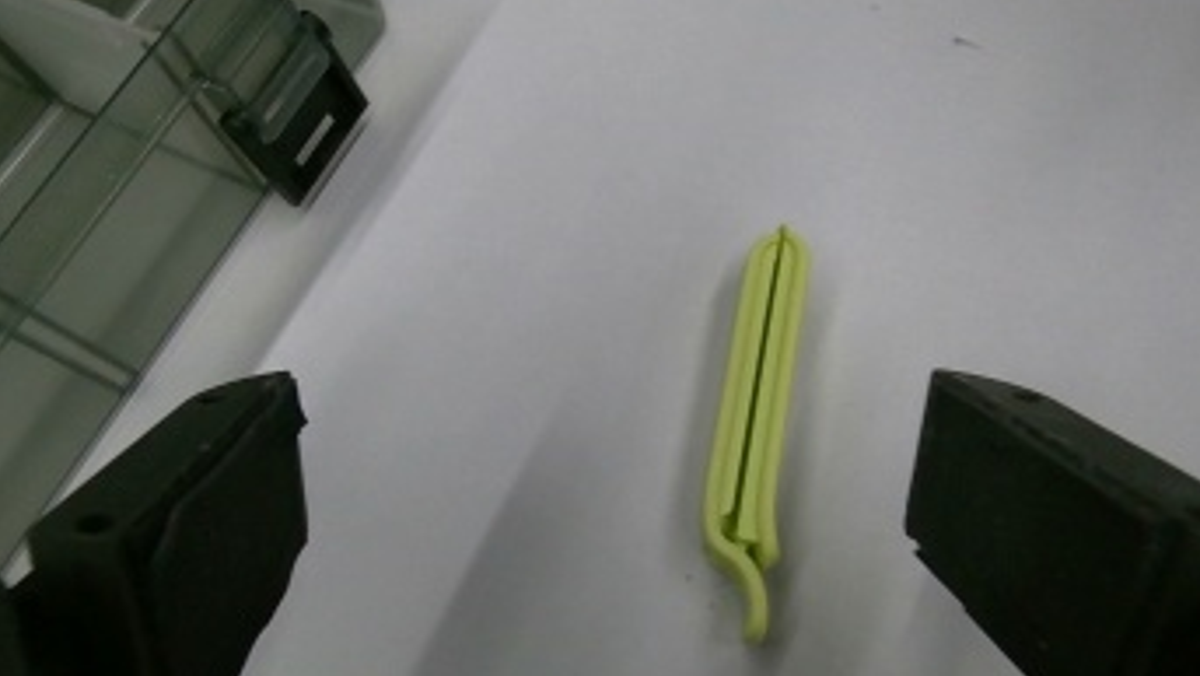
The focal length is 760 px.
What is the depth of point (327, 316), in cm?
14.7
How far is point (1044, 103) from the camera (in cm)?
14.4
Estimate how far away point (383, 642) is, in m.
0.126
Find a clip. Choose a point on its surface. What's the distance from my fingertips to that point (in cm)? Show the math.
Where the fingertips would meet: at (624, 460), depth: about 11.4 cm
Clip: at (757, 425), depth: about 11.8 cm
Forward = object depth - fingertip depth = 11.8 - 11.4 = 0.4 cm
Right of the fingertips: about 2.1 cm
Down from the fingertips: about -0.5 cm
Straight-line distance = sqrt(forward^2 + right^2 + down^2) = sqrt(0.4^2 + 2.1^2 + (-0.5)^2) = 2.2 cm
